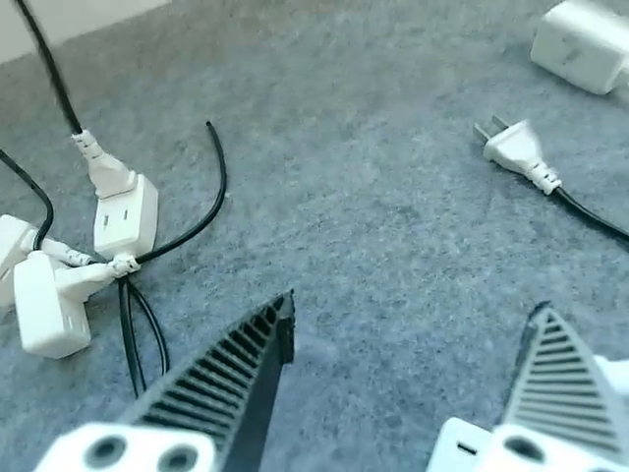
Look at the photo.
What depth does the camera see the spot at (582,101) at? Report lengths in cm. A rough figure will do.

about 28 cm

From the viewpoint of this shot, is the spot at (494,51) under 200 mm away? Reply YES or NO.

NO

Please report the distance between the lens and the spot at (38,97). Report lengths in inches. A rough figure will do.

about 16 in

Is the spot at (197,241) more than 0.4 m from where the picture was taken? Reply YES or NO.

NO

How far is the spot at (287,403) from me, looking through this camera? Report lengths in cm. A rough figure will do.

about 23 cm

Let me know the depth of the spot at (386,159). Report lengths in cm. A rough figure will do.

about 29 cm

